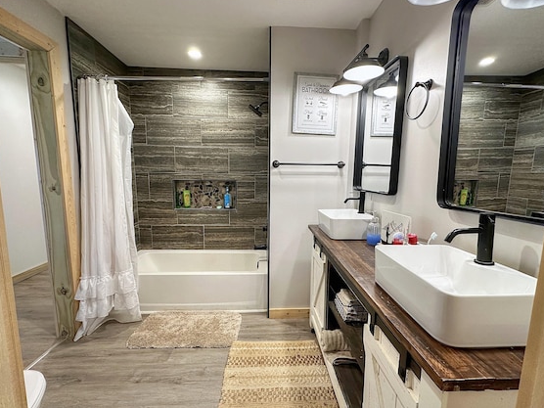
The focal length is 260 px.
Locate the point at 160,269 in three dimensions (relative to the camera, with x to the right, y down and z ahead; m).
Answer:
(-1.32, 0.78, 3.13)

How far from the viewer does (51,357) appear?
1917 mm

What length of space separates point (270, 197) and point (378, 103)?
1086 mm

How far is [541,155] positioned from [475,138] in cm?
28

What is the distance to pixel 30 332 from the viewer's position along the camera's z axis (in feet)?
7.19

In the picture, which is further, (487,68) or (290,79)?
(290,79)

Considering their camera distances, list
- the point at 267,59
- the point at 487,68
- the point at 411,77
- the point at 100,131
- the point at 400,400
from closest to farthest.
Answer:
the point at 400,400 < the point at 487,68 < the point at 411,77 < the point at 100,131 < the point at 267,59

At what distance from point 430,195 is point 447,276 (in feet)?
1.47

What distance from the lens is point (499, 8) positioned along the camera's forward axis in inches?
38.6

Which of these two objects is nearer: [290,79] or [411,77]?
[411,77]

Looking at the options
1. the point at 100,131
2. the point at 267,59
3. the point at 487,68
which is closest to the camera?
the point at 487,68

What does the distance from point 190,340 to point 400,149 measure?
209 centimetres

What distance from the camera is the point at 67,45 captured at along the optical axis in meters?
2.03

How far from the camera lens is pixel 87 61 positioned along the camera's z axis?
2277 millimetres

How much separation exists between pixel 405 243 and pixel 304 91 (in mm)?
1472

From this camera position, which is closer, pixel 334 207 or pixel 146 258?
pixel 334 207

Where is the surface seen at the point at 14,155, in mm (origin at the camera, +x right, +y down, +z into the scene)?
(-3067, -580, 3182)

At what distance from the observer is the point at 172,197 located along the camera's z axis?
3173 mm

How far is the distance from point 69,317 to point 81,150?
1334mm

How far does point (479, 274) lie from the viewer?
0.89m

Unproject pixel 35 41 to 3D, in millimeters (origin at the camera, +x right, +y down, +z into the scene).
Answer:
(-1525, -1048, 1738)

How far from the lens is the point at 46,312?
8.22ft

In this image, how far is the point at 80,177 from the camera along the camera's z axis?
2.14m
